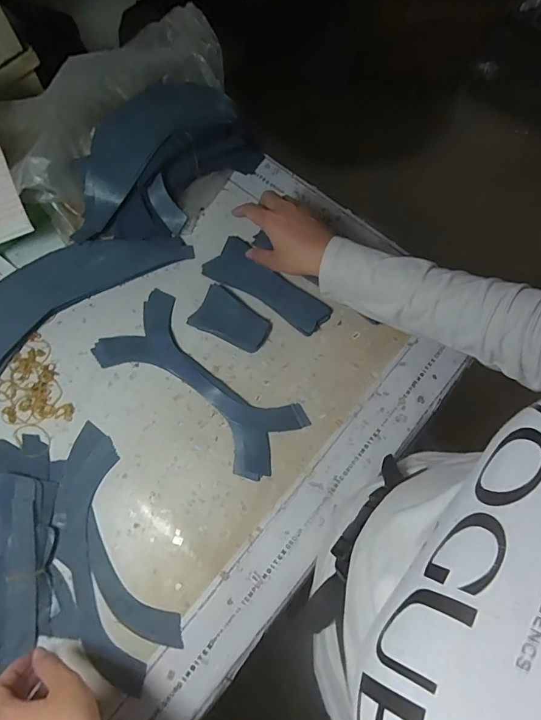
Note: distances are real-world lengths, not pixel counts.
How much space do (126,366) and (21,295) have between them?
0.529 feet

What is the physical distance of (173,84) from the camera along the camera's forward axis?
577mm

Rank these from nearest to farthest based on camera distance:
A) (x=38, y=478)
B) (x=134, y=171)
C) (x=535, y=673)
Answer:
1. (x=535, y=673)
2. (x=38, y=478)
3. (x=134, y=171)

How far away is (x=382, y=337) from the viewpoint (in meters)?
0.540

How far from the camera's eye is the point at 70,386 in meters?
0.516

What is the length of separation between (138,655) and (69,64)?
65.0 cm

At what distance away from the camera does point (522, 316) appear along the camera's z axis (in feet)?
1.260

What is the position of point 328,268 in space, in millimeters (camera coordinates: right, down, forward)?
(57, -90, 430)

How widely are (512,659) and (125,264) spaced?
54.1 centimetres

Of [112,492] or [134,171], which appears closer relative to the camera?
[112,492]

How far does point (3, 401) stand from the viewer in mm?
508

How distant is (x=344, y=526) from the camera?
1.240ft

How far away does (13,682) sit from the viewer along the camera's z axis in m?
0.360

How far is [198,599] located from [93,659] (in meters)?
0.112

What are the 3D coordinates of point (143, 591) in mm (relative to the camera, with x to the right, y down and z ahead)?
(-129, 235, 444)

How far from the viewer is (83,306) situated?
550 mm

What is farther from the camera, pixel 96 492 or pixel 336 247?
pixel 96 492

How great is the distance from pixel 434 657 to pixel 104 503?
1.263 feet

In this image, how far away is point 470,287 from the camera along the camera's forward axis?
398 millimetres

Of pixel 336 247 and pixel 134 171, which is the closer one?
pixel 336 247

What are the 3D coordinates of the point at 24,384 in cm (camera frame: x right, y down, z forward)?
(-28.8, 2.9, 51.4)

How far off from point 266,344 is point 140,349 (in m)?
0.153

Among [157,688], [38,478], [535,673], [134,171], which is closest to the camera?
[535,673]
